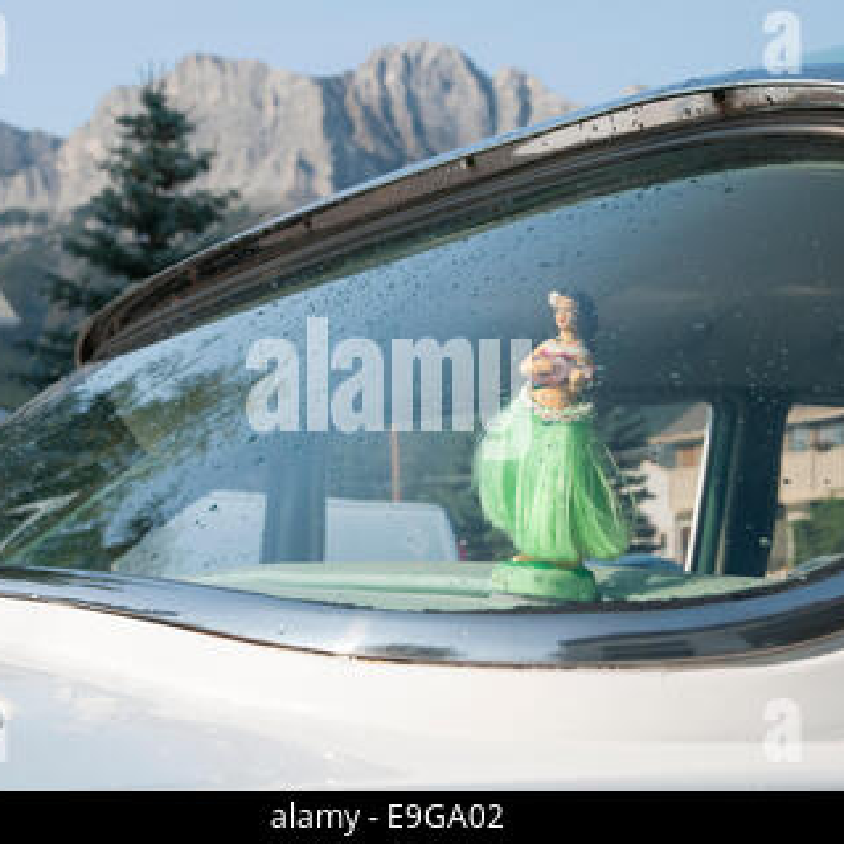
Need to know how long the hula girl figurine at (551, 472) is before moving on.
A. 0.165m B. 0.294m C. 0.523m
A
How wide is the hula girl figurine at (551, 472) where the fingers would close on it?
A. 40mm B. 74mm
B
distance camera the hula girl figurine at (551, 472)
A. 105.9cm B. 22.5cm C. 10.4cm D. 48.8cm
A
